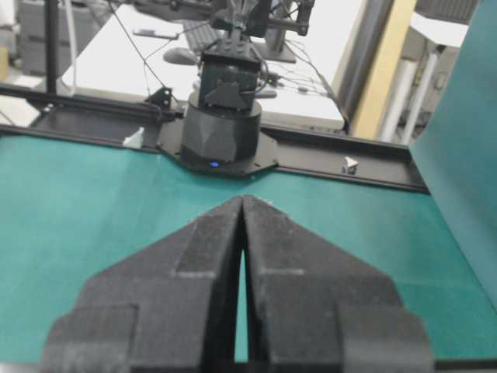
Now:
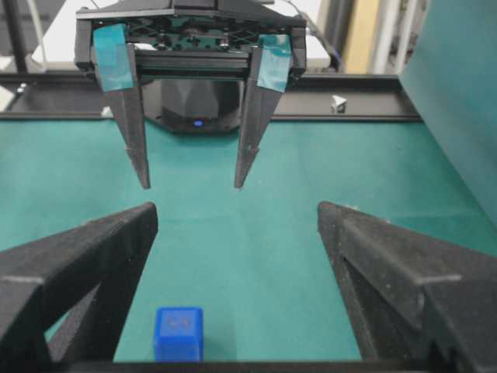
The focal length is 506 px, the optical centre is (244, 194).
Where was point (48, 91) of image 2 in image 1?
[73, 114]
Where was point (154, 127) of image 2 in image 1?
[172, 163]
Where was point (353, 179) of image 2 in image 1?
[358, 239]
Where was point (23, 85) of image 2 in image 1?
[50, 105]
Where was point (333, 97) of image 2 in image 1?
[345, 158]
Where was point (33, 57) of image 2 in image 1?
[63, 80]
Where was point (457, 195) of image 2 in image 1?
[457, 268]
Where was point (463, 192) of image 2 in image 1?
[462, 266]
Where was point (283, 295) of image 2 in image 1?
hidden
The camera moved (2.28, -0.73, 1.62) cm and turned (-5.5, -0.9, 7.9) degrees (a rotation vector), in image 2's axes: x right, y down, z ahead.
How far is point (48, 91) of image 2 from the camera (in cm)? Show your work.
In image 1: (73, 114)
Lens distortion: small
Corrected for the turn = (73, 114) rotated by (5.5, 0.9, -7.9) degrees = (66, 88)
Disparity in x = 66 − 48 = 18 px
Pixels from centre = 66 − 244 = -178 px
Depth = (focal length × move right − pixels from centre × move ahead) / disparity = (506 × 2.28 − (-178) × 1.62) / 18 = (1153.68 − (-288.36)) / 18 = 1442.04 / 18 = 80.1 cm
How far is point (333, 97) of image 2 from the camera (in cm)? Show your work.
In image 1: (345, 158)
Lens distortion: small
Corrected for the turn = (345, 158) rotated by (5.5, 0.9, -7.9) degrees = (345, 94)
Disparity in x = 345 − 333 = 12 px
Pixels from centre = 345 − 244 = 101 px
Depth = (focal length × move right − pixels from centre × move ahead) / disparity = (506 × 2.28 − 101 × 1.62) / 12 = (1153.68 − 163.62) / 12 = 990.06 / 12 = 82.5 cm
